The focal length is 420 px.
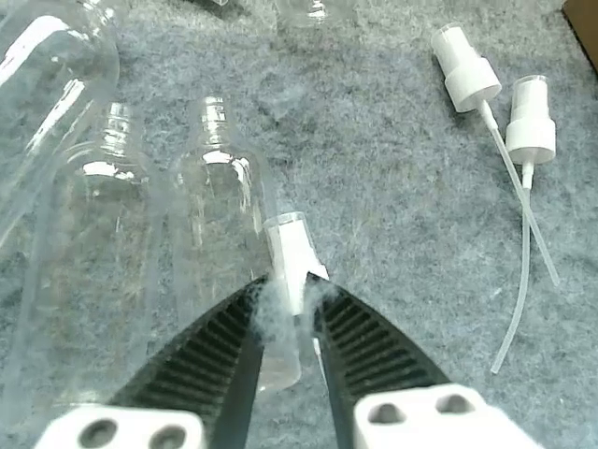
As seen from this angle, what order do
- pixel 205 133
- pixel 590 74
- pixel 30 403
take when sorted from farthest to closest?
pixel 590 74 → pixel 205 133 → pixel 30 403

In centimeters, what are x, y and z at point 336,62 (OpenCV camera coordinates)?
(1.9, -8.3, 21.6)

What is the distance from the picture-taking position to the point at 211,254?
7.16 inches

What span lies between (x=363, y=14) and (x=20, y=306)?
21.1cm

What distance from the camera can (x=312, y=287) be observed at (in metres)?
0.12

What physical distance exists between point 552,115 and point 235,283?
19.9cm

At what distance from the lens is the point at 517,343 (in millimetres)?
202

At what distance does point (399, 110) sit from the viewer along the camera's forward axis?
8.57 inches

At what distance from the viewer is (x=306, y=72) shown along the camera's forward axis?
21.1 centimetres

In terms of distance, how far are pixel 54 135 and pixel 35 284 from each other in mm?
63

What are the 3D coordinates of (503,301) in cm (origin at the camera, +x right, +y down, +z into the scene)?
(9.9, 3.8, 20.6)

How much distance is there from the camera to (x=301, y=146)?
202mm

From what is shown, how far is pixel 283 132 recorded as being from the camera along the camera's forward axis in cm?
20.2

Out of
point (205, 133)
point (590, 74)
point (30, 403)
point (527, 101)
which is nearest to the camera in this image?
point (30, 403)

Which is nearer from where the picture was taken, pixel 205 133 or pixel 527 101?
pixel 205 133

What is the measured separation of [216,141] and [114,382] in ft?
0.35

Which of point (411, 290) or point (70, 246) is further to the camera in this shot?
point (411, 290)

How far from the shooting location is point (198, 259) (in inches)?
7.10

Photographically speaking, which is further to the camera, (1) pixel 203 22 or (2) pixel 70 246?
(1) pixel 203 22

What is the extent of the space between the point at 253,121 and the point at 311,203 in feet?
0.16

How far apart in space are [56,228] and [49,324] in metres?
0.04

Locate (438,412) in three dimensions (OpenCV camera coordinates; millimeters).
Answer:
(25, 34, 76)

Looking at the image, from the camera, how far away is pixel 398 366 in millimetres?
93
